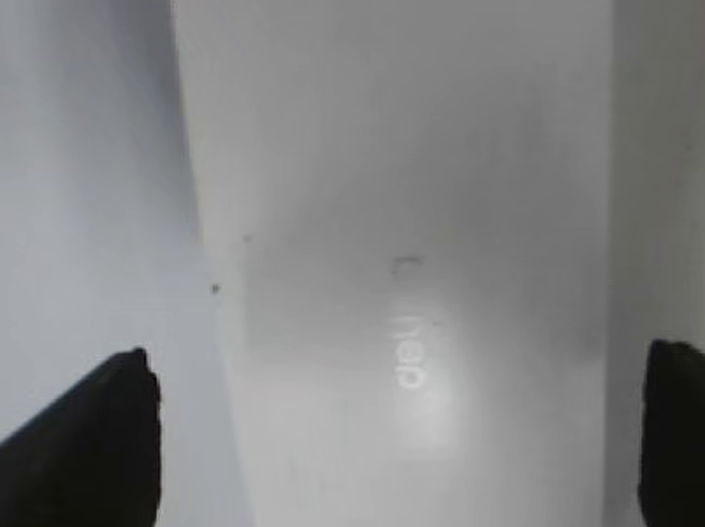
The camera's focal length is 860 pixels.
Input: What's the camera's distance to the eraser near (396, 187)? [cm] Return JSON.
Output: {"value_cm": 13.1}
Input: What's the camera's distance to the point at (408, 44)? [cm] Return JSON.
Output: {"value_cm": 12.3}
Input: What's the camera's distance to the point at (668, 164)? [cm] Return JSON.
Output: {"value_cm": 16.8}
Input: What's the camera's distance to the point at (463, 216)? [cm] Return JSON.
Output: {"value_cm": 13.2}
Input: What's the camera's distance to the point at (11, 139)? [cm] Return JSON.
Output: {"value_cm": 16.1}
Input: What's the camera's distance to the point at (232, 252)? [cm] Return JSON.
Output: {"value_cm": 13.7}
